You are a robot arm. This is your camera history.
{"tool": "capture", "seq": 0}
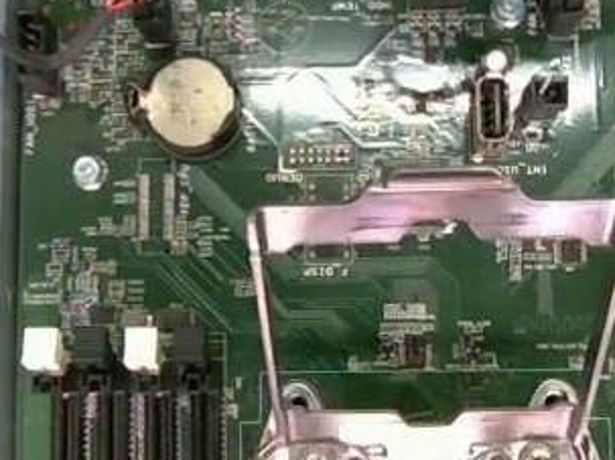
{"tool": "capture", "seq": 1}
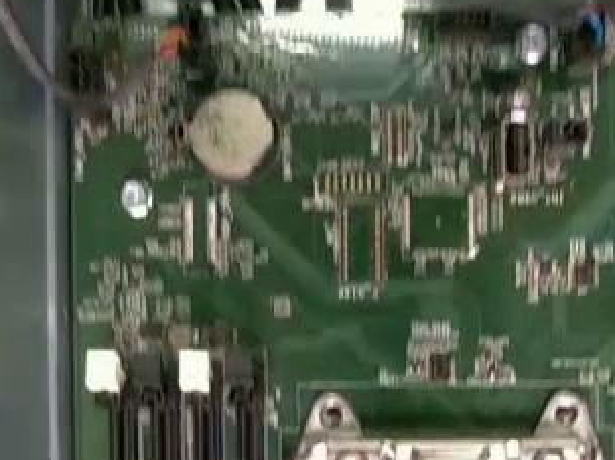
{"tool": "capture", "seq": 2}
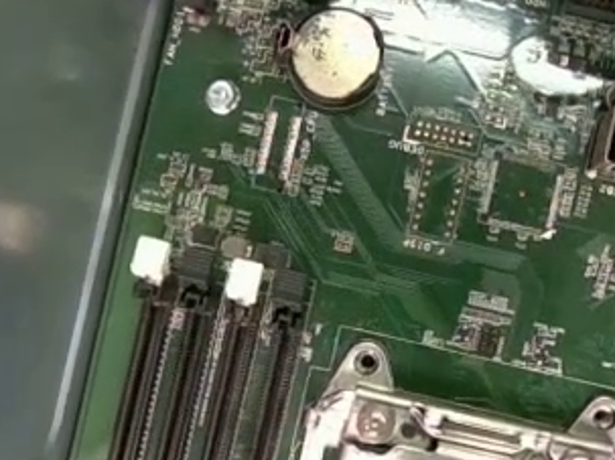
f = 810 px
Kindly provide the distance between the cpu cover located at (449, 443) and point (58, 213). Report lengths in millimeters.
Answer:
96
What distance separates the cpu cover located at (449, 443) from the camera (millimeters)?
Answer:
174
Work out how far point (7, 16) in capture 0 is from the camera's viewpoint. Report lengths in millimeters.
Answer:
187
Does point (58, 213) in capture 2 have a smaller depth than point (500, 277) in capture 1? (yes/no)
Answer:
yes
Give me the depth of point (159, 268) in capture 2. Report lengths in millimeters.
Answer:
170
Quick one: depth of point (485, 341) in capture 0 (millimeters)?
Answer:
172
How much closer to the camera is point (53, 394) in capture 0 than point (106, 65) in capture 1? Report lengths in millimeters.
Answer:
29
